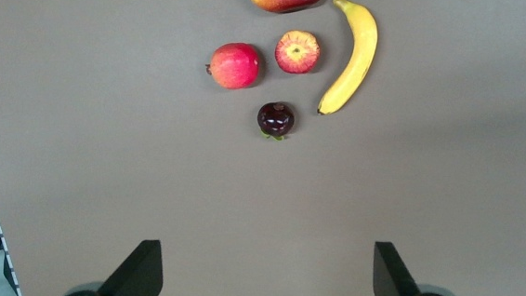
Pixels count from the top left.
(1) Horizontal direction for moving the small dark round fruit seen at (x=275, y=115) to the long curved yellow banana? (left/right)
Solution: Right.
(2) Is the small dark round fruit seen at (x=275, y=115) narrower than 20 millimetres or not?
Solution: Nope.
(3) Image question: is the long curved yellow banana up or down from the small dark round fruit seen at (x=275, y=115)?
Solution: Up.
